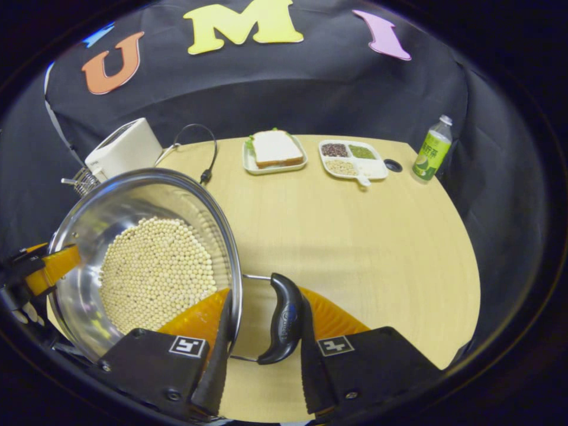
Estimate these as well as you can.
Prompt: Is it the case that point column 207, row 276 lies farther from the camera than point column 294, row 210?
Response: no

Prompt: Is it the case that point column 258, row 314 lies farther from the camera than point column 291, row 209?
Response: no

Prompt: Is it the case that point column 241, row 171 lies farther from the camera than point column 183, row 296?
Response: yes

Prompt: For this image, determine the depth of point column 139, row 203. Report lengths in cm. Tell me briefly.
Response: The distance between the lens and point column 139, row 203 is 19.9 centimeters.

